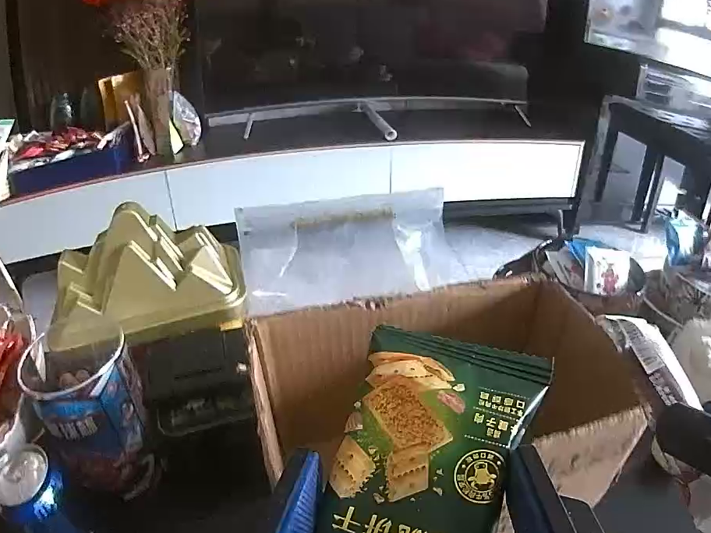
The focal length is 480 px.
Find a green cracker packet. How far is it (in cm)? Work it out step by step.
Pixel: (408, 513)
Endpoints: (327, 466), (499, 515)
Size in pixels = √((499 − 327)² + (515 − 466)²) = 179 px
True size ≈ 4.4 cm
Distance from the camera = focal length × true size ÷ size in pixels = 480 × 4.4 ÷ 179 = 11.8 cm
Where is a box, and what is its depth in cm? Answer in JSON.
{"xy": [308, 358], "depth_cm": 34.3}
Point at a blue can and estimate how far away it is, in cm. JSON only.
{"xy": [26, 484], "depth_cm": 23.1}
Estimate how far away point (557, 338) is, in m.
0.375
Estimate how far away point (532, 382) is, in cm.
12.9
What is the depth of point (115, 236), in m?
0.363
